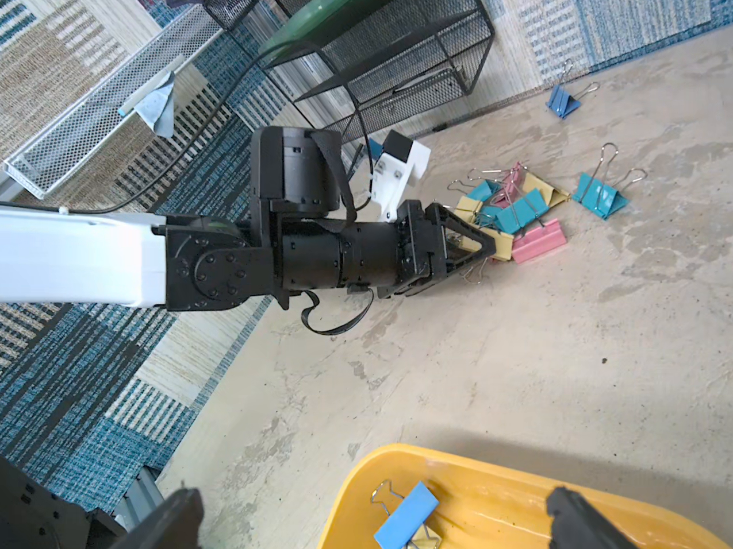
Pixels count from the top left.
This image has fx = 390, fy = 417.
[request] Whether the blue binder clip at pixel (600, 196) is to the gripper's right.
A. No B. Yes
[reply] B. Yes
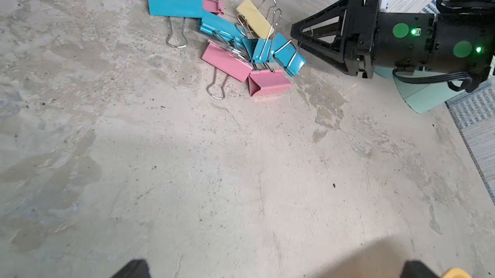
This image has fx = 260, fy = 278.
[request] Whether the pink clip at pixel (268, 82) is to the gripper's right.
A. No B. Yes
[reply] A. No
